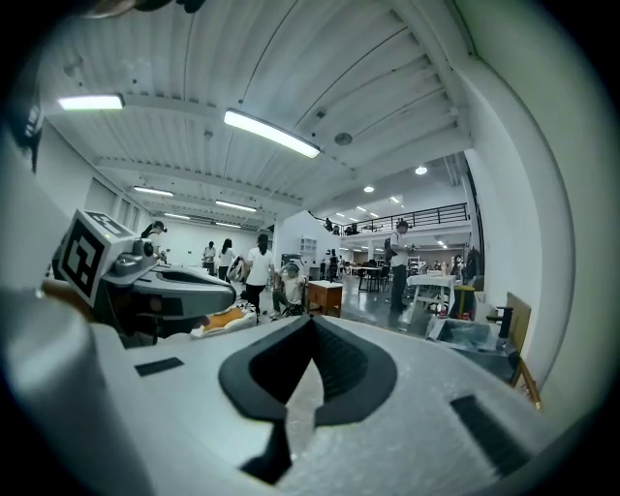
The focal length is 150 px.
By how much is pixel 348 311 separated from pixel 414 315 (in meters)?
1.234

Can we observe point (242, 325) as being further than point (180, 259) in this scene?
No

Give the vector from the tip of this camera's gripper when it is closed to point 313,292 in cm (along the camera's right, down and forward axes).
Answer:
(3.6, 92.2, 264.1)

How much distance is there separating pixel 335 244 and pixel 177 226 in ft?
22.690

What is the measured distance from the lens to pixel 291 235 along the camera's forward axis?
17.764 ft

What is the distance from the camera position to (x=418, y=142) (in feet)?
5.088

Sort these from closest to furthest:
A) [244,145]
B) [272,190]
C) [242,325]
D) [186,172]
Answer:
1. [242,325]
2. [244,145]
3. [186,172]
4. [272,190]

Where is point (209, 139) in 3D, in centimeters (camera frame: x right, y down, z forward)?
(-160.7, -161.0, 172.5)

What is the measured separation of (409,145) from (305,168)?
1.803 m

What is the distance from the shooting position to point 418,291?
5.846 ft

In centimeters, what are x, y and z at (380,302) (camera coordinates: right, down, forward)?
(159.8, 141.9, 307.4)

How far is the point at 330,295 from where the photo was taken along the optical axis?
2466 millimetres

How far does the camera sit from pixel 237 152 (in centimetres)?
211.3

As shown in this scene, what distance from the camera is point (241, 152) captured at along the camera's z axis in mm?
2119

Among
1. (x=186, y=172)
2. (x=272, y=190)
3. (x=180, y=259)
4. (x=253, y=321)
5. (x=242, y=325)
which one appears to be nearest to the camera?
(x=242, y=325)

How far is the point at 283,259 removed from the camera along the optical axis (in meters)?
4.991

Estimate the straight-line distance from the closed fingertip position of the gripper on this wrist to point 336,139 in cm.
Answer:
179.8

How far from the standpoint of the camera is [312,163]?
2.435 m

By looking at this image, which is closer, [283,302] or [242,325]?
[242,325]

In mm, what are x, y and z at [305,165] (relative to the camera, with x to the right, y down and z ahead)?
(-116, -1426, 2505)

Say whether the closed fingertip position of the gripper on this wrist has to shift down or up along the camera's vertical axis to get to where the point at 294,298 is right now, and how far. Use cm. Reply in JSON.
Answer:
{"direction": "down", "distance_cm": 108.3}

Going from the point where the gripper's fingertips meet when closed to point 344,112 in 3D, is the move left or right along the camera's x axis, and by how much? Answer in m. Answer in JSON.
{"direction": "right", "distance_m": 0.390}

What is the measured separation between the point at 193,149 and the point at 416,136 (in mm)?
3526

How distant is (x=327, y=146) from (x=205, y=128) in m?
1.844

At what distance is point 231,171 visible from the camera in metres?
2.679

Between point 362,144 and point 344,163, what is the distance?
1.719ft

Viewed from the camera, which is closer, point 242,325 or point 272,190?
point 242,325
